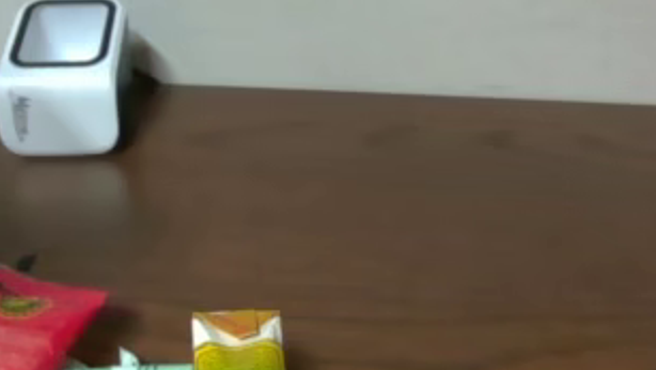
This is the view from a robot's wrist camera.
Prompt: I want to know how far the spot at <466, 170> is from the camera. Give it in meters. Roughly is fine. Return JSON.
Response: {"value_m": 0.50}

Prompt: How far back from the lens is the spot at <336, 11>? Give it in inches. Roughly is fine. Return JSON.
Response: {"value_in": 23}

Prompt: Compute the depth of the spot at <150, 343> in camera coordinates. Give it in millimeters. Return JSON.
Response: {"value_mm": 342}

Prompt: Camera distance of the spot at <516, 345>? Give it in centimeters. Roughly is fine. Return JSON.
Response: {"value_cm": 35}

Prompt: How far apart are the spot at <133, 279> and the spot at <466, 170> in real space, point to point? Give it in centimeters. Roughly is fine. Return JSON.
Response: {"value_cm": 25}

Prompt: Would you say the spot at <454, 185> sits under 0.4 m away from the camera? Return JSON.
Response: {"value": false}

